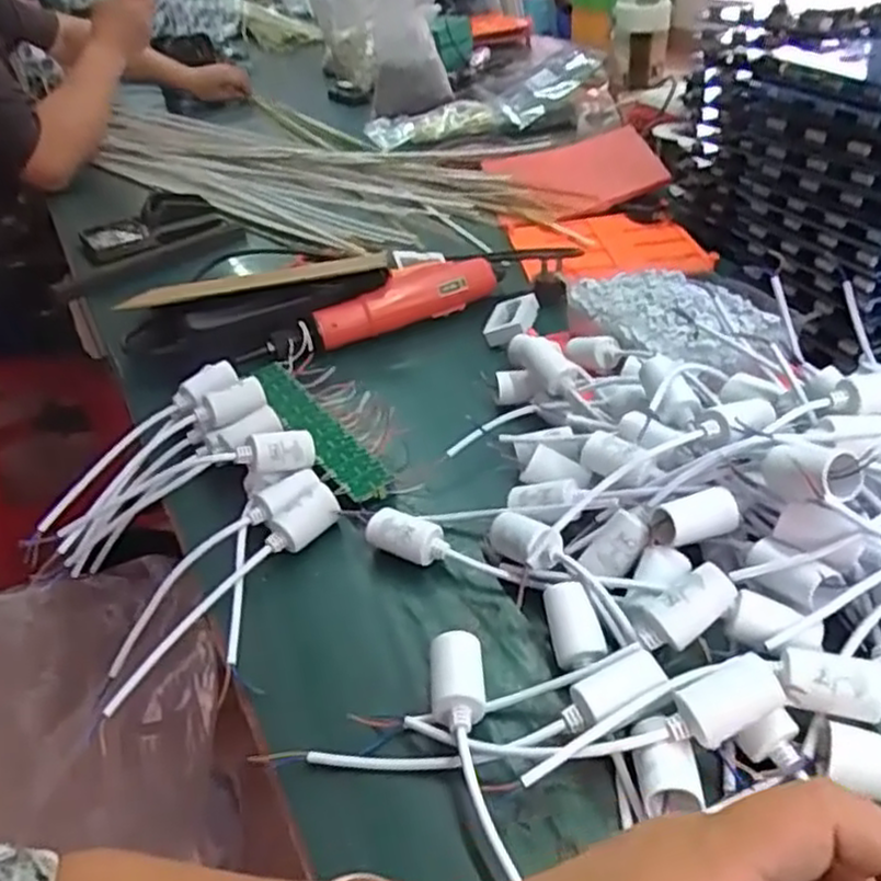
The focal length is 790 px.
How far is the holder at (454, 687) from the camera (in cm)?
42.2
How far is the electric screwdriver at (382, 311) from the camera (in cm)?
77.3
